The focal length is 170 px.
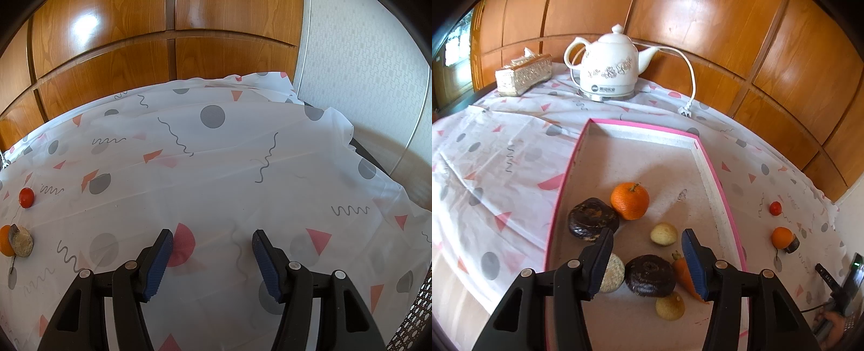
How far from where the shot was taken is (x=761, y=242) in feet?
0.681

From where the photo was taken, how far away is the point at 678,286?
5.57 inches

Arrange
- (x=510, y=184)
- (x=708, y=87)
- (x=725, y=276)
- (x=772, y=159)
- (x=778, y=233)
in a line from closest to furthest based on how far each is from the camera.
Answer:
(x=725, y=276)
(x=510, y=184)
(x=778, y=233)
(x=772, y=159)
(x=708, y=87)

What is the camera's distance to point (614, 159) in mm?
226

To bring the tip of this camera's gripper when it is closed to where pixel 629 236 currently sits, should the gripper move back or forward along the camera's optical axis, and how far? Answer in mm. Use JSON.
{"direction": "forward", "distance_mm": 35}

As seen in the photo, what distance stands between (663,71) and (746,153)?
1.062 feet

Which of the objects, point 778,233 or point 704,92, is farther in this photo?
point 704,92

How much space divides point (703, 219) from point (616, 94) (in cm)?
33.2

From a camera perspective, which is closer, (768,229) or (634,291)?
(634,291)

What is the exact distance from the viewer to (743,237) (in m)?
0.204

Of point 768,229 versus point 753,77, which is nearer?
point 768,229

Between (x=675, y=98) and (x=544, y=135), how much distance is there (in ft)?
1.151

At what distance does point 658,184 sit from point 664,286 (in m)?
0.133

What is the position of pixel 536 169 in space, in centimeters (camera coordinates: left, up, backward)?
(15.0, 2.5, -18.9)

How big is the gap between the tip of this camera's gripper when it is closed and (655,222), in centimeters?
5.3

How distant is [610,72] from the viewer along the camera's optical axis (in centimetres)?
29.2

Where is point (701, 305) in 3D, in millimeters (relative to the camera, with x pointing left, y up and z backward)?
(-56, -120, -132)

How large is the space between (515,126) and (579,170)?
0.195 m

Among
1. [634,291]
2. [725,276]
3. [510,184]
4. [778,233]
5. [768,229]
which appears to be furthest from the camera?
[768,229]

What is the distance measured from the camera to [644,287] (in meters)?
0.112

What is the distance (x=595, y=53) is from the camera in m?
0.264

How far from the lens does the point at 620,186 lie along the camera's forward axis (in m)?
0.162

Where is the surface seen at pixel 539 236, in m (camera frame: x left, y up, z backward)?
(0.109, -0.049, -0.139)

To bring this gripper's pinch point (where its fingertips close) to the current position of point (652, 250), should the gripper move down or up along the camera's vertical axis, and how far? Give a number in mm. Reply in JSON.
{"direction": "down", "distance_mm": 29}

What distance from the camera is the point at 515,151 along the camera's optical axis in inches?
7.73

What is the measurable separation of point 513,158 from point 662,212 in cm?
23.1

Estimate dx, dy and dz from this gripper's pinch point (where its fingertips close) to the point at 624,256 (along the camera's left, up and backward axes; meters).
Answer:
(0.021, -0.031, -0.020)
